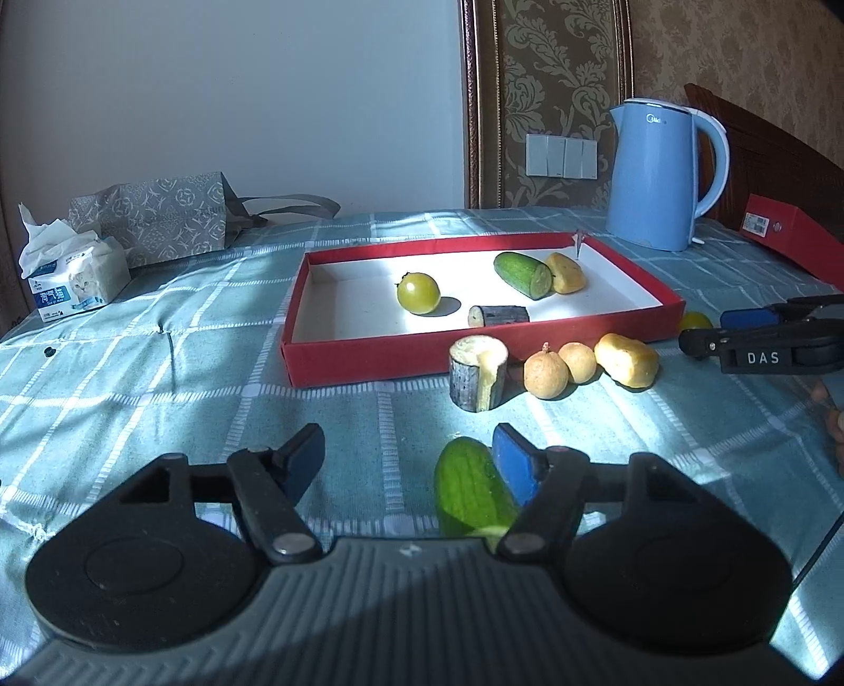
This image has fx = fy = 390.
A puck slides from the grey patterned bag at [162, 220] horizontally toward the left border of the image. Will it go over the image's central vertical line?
no
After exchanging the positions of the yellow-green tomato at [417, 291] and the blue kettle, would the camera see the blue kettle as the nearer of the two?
yes
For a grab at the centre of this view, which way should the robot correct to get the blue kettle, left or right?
right
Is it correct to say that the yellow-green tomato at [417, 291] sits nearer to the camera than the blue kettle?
yes
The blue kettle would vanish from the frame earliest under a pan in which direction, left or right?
left
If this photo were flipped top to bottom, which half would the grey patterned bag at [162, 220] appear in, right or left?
left
